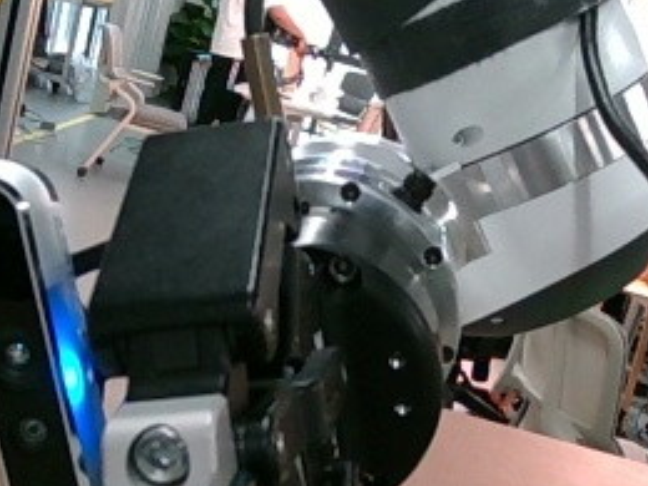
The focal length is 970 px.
Q1. Depth reading at the point at (85, 454)? Measure in cm.
A1. 19.0cm

Q2. How far back from the lens is the point at (442, 143)? Measure in cm.
A2. 34.1cm

Q3. The point at (38, 198) is less than 8cm from camera, true? True or false?
A3. false

Q4. the depth at the point at (138, 230)? Measure in cm.
A4. 16.9cm

Q5. Depth estimate for the point at (467, 38), please. Measure in cm.
A5. 33.1cm

